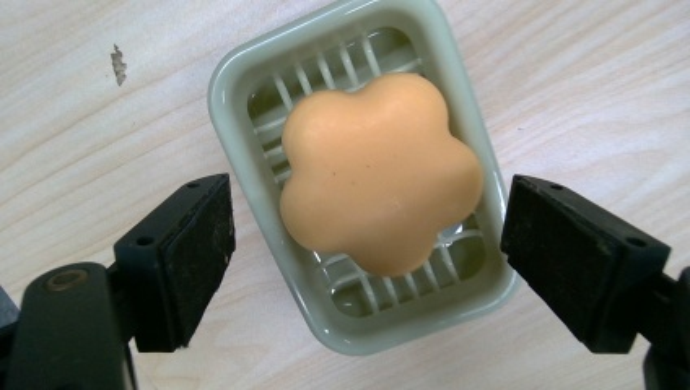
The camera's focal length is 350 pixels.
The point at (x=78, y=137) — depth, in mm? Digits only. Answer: 154
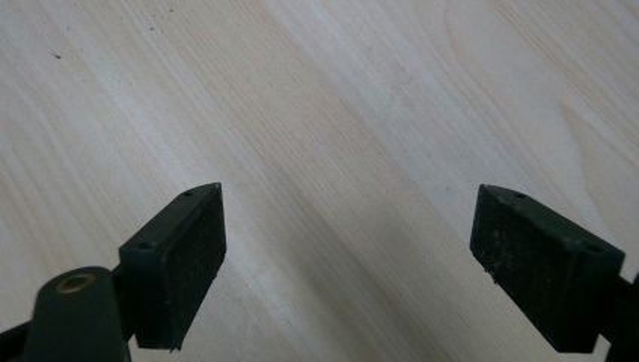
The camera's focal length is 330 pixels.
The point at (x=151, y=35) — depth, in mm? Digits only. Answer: 152
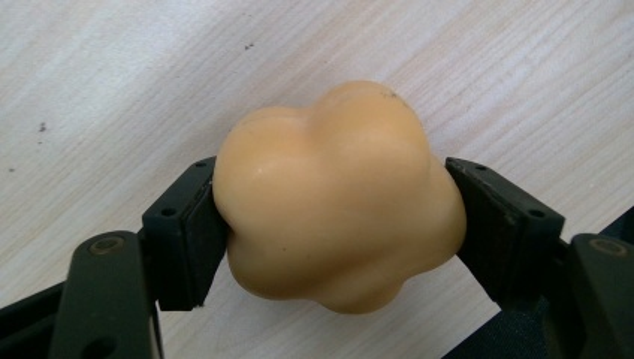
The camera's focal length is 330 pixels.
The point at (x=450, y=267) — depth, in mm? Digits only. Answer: 132
